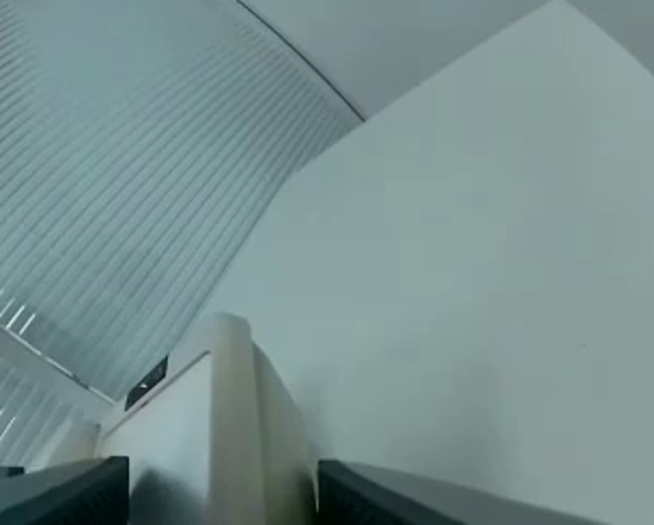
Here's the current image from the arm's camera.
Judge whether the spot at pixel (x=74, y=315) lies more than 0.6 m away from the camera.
no
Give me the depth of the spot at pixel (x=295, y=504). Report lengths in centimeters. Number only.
7.8
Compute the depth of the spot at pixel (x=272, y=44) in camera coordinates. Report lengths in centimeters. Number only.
91.5
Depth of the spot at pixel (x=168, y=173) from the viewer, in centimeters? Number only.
57.2
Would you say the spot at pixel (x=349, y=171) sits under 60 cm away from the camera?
yes
